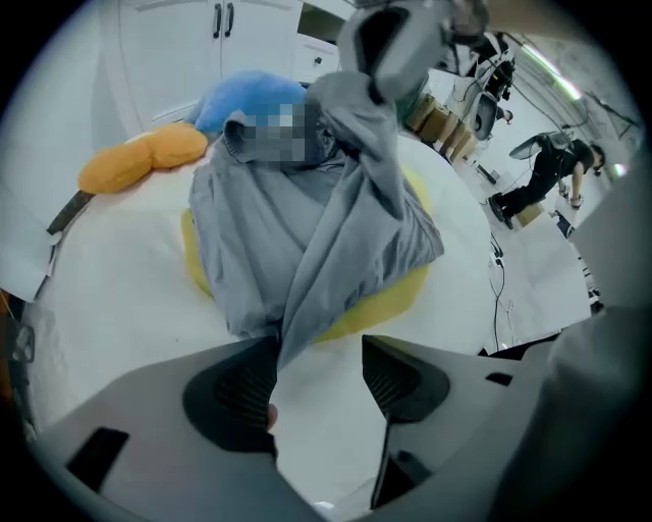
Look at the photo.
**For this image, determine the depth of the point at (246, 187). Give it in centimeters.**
12.5 cm

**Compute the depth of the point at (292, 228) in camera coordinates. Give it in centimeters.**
12.1 cm

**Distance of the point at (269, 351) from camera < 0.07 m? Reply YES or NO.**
NO

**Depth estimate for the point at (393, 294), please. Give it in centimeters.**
14.1 cm

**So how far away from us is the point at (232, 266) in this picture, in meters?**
0.100 m

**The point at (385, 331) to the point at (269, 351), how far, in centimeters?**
10.2 cm

